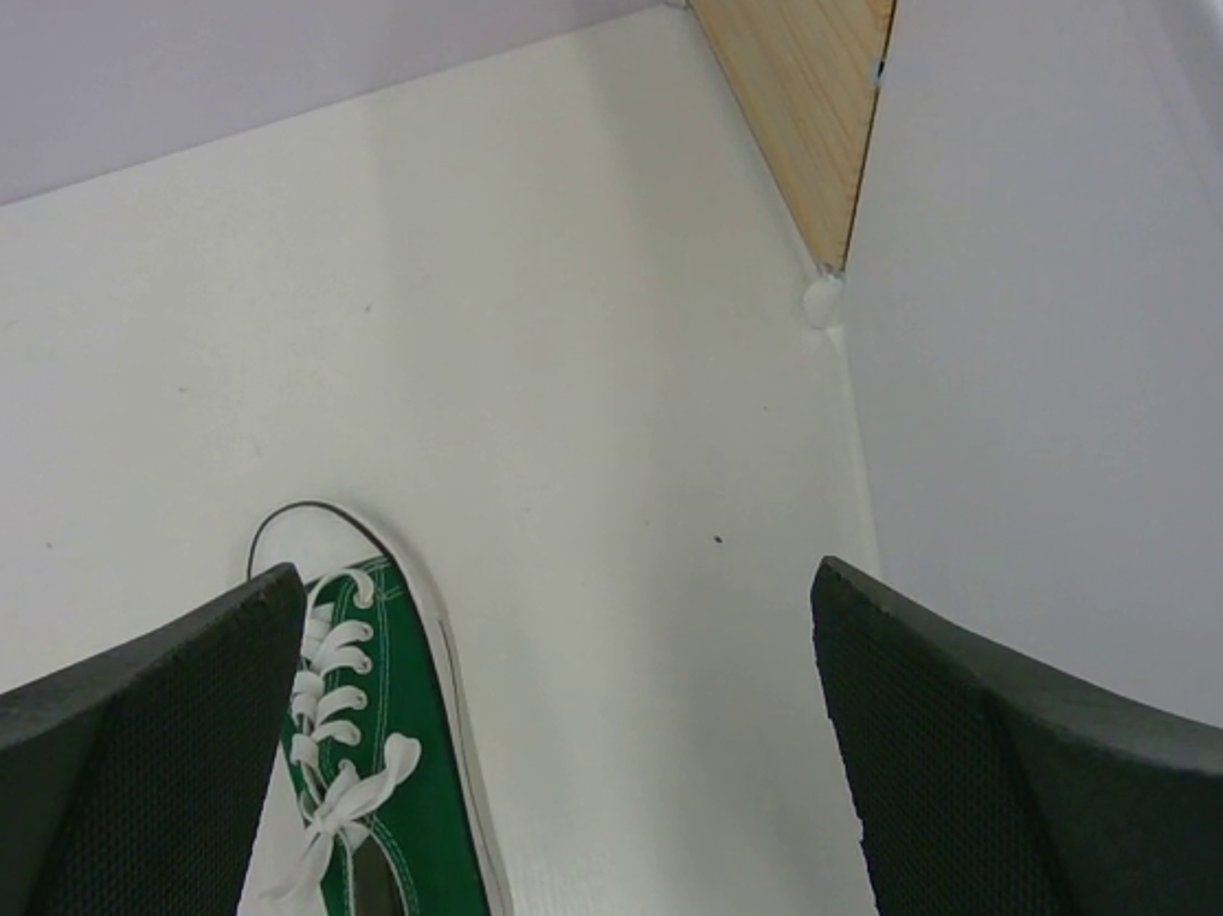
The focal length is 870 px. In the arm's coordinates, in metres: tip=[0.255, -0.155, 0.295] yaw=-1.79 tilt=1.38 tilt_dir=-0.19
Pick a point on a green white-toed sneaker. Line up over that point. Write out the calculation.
Green white-toed sneaker: pixel (400, 853)
Going straight down, the gripper lands at: (651, 803)
Error right in the image ≈ -0.100 m
Error up in the image ≈ -0.025 m
Image right, in the arm's axes = (cos(yaw), sin(yaw)) = (cos(-1.79), sin(-1.79)) = (-0.217, -0.976)
Image up, in the arm's axes = (-sin(yaw), cos(yaw)) = (0.976, -0.217)
Move = error right * image right + error up * image up = -0.100 * (-0.217, -0.976) + (-0.025) * (0.976, -0.217) = (-0.003, 0.103) m
New position = tip + move = (0.255, -0.155) + (-0.003, 0.103) = (0.252, -0.052) m
Length of the move = sqrt((-0.003)^2 + 0.103^2) = 0.103 m
Lined up before moving (within 0.02 m)? 0.103 >= 0.02, so no
